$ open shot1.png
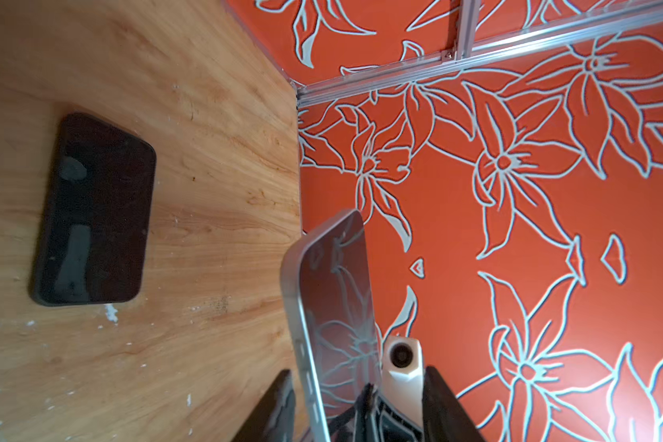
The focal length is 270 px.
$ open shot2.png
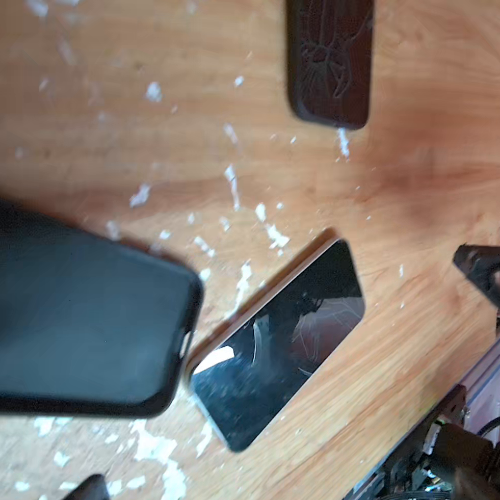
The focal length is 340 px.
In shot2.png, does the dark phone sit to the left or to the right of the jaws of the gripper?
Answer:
right
